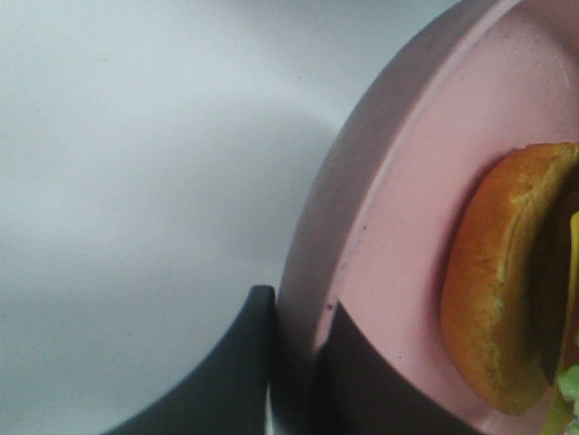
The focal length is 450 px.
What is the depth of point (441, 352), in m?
0.166
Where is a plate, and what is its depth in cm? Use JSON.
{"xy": [407, 227], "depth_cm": 14.6}
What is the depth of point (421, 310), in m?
0.159
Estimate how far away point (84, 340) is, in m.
0.218
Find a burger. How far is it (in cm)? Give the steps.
Pixel: (502, 300)
Endpoints: (509, 153), (509, 414)
Span in pixels = 414 - 153 = 261 px
Actual span ≈ 9.1 cm
Distance = focal length × actual span / span in pixels = 450 × 9.1 / 261 = 15.7 cm
